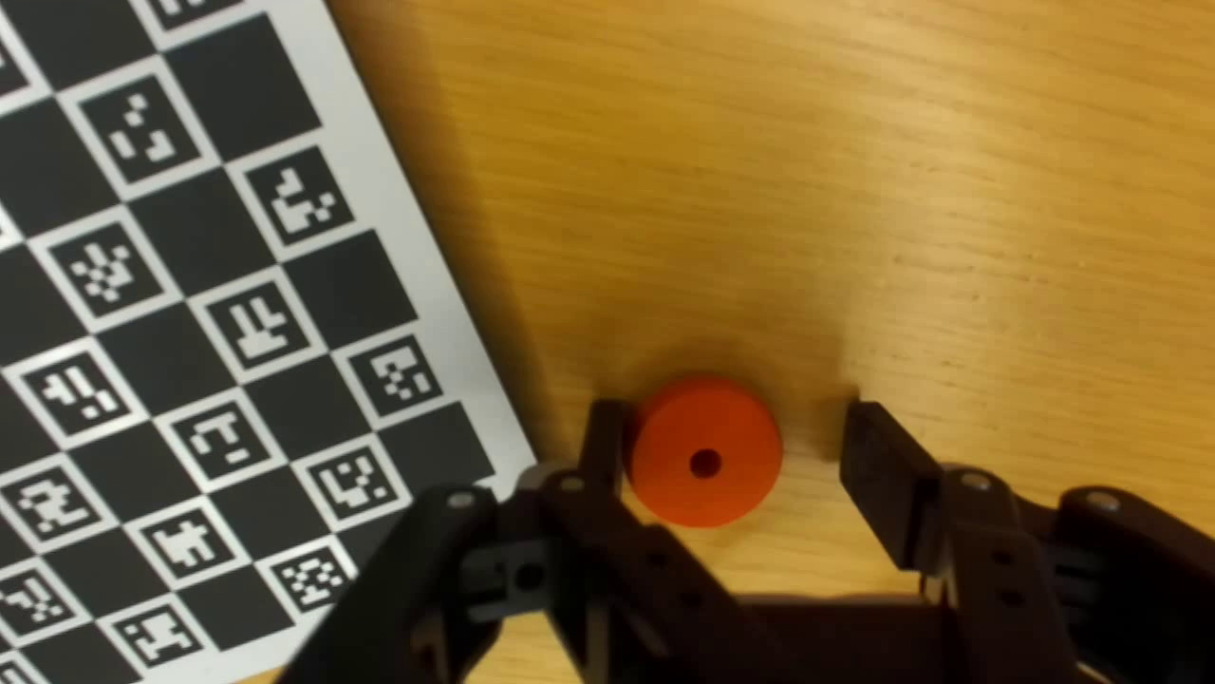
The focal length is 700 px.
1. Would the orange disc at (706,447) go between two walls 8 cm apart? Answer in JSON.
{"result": true}
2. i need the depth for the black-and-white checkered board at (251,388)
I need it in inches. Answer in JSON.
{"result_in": 5.7}
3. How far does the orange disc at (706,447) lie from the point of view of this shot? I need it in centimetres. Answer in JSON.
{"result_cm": 16.1}
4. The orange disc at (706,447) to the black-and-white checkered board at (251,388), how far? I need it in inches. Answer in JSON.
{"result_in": 3.9}
